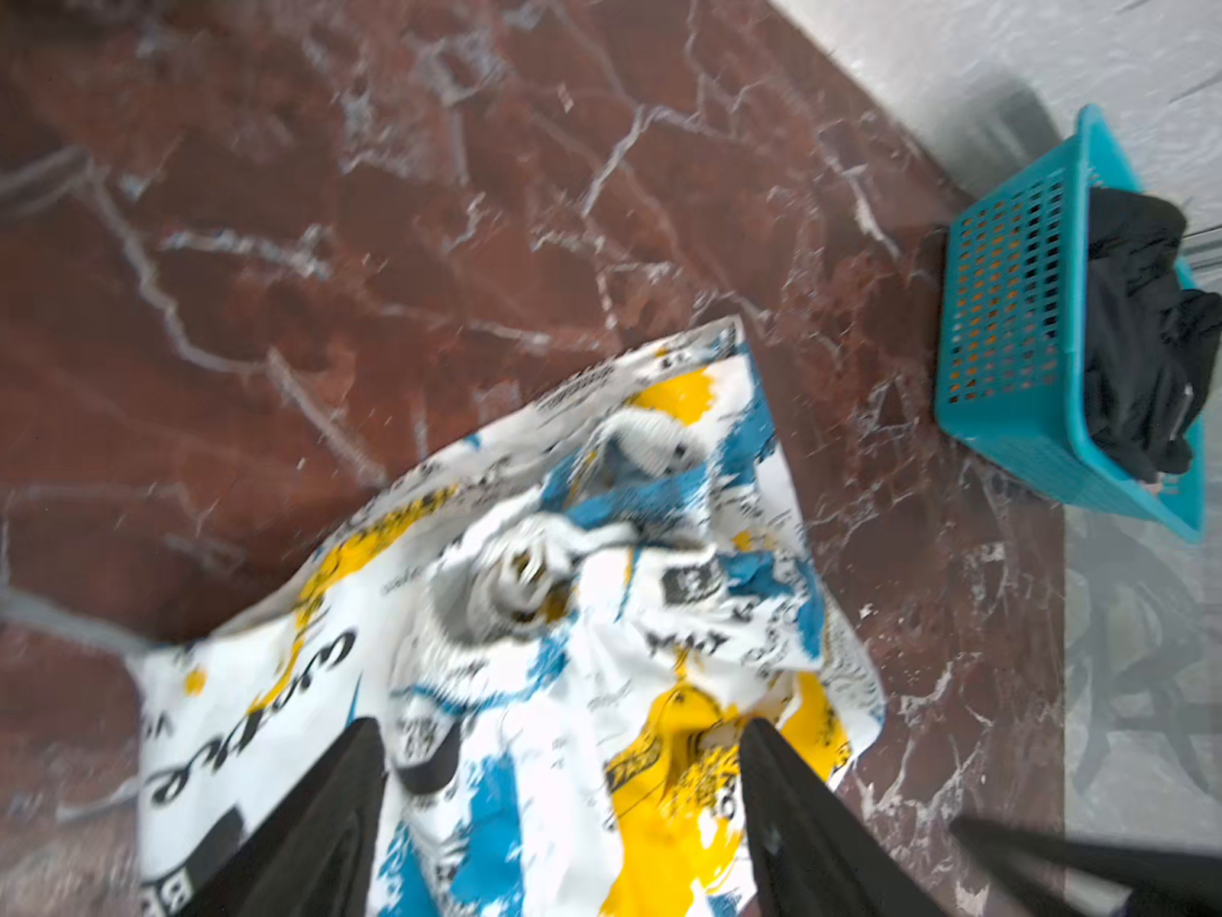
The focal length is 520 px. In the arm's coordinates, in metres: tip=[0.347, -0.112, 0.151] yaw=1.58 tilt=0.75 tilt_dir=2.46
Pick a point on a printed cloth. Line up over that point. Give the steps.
Printed cloth: at (567, 603)
Where the gripper would land: (407, 630)
Gap right in the picture ≈ 0.061 m
Gap up in the picture ≈ 0.004 m
Picture right, in the arm's axes = (cos(yaw), sin(yaw)) = (cos(1.58), sin(1.58)) = (-0.009, 1.000)
Picture up, in the arm's axes = (-sin(yaw), cos(yaw)) = (-1.000, -0.009)
Move = gap right · picture right + gap up · picture up = 0.061 · (-0.009, 1.000) + 0.004 · (-1.000, -0.009) = (-0.005, 0.061) m
New position = tip + move = (0.347, -0.112) + (-0.005, 0.061) = (0.342, -0.051) m
Length of the move = √((-0.005)² + 0.061²) = 0.061 m
Lined up before the move (within 0.02 m)? 0.061 ≥ 0.02, so no
